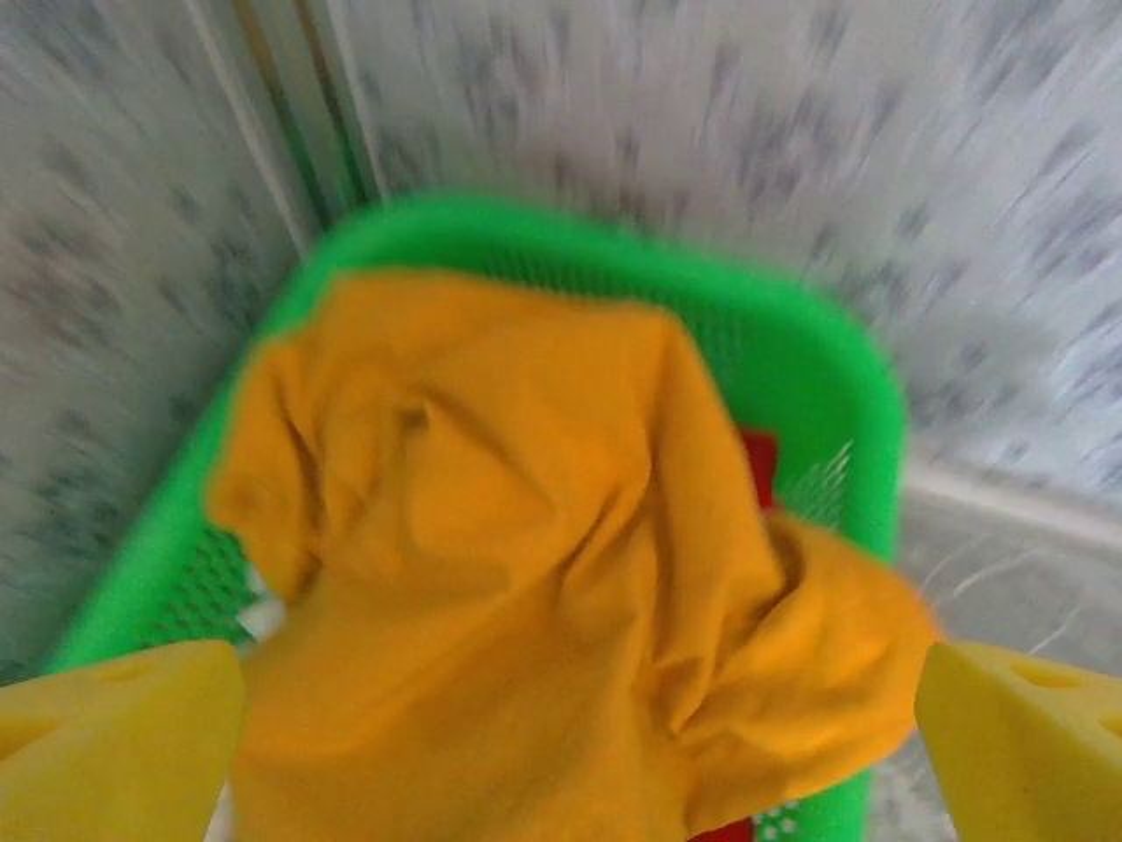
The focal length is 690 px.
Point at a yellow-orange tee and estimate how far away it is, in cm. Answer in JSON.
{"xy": [511, 528], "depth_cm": 22.6}
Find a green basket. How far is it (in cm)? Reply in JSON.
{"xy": [824, 404], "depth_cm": 30.5}
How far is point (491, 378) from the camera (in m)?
0.23
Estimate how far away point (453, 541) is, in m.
0.23
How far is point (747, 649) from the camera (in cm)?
22.2
